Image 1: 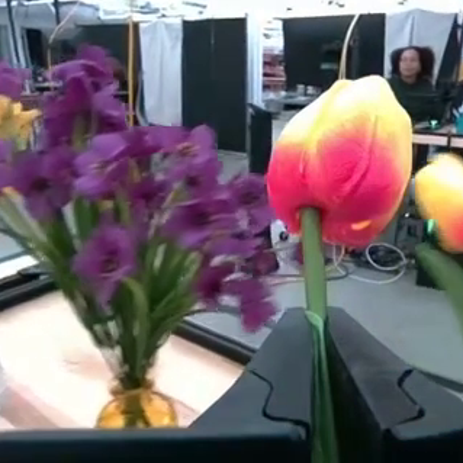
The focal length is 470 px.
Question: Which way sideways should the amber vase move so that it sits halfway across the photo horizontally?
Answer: Right.

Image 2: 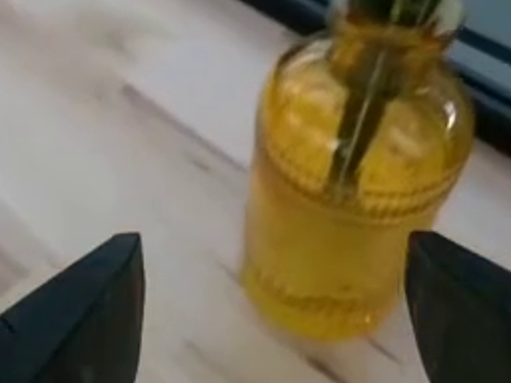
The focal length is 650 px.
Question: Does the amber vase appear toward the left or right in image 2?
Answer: Right.

